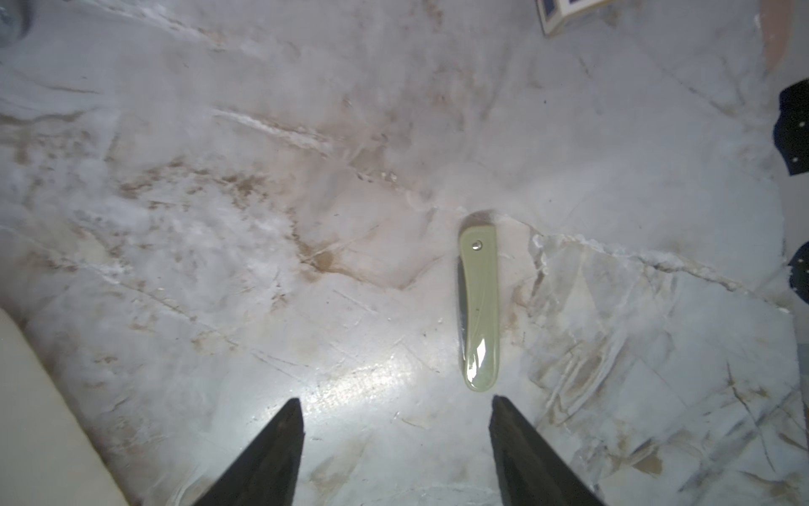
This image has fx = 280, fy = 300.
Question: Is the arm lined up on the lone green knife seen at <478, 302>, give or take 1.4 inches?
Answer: nope

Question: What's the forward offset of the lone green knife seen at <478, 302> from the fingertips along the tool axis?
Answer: roughly 0.078 meters

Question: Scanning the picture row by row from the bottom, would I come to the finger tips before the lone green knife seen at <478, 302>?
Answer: yep

